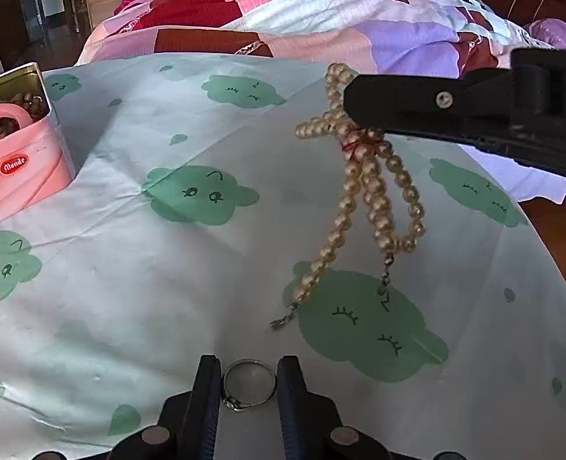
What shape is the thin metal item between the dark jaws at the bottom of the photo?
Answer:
A round ring
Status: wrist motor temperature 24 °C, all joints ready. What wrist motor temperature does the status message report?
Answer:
The wrist motor temperature is reported as 24 °C.
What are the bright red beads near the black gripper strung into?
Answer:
The beads are not bright red but a pearly gold or beige, and they are strung into loops and a hanging strand.
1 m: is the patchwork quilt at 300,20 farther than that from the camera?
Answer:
no
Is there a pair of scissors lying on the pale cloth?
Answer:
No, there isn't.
